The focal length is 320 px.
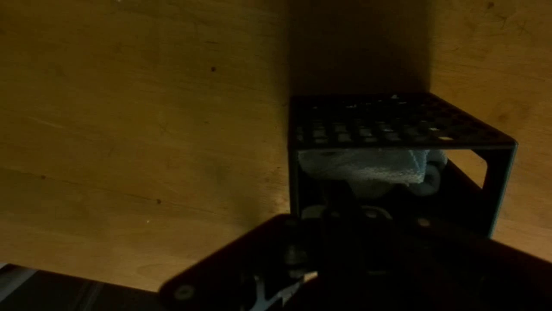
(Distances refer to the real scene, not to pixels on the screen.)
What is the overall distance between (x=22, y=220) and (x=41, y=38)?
234 millimetres

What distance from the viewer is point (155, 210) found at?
14.91 inches

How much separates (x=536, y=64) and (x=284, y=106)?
23.4 cm

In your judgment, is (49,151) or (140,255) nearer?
(49,151)

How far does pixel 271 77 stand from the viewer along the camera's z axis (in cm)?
30.6

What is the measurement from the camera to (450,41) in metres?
0.285

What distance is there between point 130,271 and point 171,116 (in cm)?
23.3

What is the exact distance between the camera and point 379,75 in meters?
0.301

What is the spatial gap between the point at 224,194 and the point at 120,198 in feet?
0.411

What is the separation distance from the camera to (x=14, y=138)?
1.141ft

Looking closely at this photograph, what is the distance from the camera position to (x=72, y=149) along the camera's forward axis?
0.349m

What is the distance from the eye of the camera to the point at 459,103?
308 mm

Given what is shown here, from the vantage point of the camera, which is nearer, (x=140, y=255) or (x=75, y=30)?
(x=75, y=30)

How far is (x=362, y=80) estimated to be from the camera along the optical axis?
30.3 centimetres

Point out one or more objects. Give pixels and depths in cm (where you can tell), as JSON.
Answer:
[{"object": "towel", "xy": [365, 166]}, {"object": "box", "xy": [401, 145], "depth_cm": 17.6}]

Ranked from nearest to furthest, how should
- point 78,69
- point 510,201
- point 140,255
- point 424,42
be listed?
point 424,42, point 78,69, point 510,201, point 140,255

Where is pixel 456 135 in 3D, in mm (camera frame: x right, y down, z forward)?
(104, -13, 185)

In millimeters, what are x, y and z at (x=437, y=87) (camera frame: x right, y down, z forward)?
(153, -66, 303)
